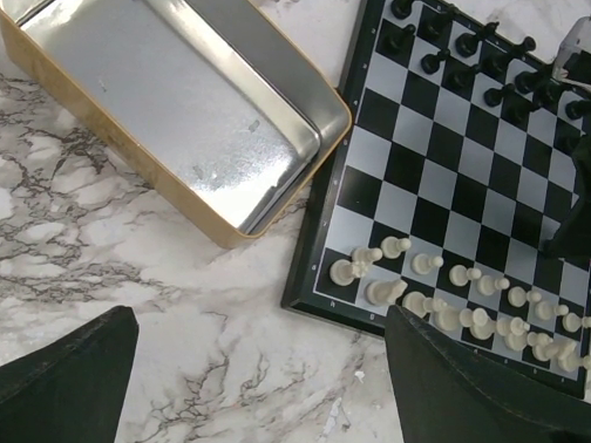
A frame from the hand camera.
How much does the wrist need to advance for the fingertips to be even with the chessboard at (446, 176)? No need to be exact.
22 cm ahead.
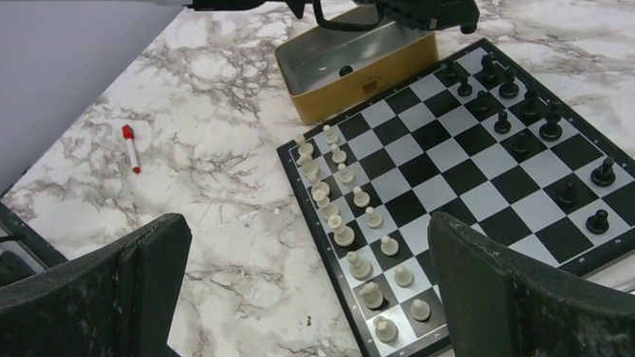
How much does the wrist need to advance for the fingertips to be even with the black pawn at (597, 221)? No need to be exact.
10 cm ahead.
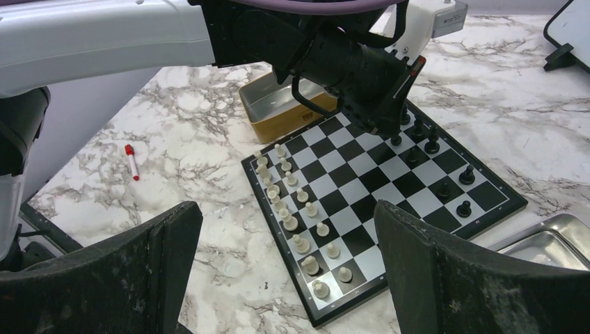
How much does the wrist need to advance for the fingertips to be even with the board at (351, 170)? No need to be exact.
20 cm ahead.
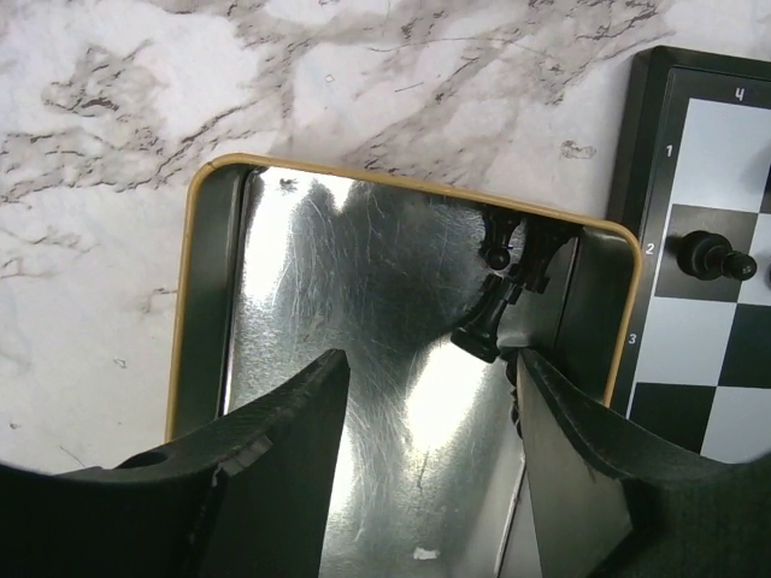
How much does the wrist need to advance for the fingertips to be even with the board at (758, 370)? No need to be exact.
2 cm ahead.
